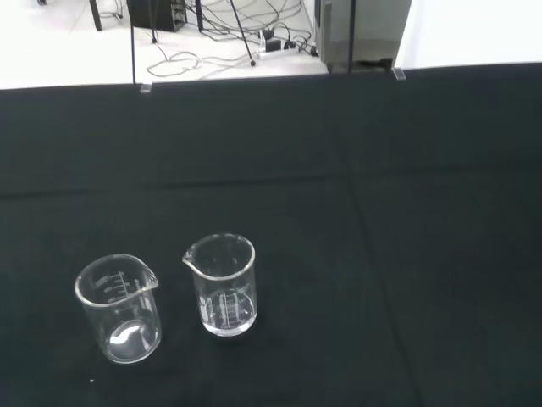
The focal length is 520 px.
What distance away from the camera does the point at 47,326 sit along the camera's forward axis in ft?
1.897

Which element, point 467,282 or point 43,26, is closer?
point 467,282

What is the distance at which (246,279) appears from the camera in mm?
516

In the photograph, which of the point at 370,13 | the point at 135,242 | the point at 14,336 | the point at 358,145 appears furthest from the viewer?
the point at 370,13

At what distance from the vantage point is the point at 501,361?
0.533 m

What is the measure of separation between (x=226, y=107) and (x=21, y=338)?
20.65 inches

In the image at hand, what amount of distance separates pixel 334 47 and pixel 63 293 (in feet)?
5.850

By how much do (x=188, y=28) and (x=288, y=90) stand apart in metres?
2.028

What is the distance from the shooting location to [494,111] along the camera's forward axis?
902mm

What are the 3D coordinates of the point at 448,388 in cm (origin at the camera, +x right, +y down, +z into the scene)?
(17.1, 18.1, 51.1)

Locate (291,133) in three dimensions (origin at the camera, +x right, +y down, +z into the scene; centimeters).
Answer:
(3.1, -11.9, 86.5)

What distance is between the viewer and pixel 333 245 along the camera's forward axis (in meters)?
0.663

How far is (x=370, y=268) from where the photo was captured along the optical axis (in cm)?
63.2

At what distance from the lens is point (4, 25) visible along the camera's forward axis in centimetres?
284.2

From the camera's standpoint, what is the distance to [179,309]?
0.591 meters

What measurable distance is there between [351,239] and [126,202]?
12.68 inches

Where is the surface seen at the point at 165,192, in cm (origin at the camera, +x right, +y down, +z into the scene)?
(-15.7, -1.7, 75.2)

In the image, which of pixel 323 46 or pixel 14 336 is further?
pixel 323 46

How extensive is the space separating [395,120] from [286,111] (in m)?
0.190

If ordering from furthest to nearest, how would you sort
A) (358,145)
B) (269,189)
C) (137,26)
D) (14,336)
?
1. (137,26)
2. (358,145)
3. (269,189)
4. (14,336)

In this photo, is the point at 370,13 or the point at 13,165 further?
the point at 370,13

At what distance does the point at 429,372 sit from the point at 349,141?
1.382 ft

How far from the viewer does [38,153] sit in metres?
0.835
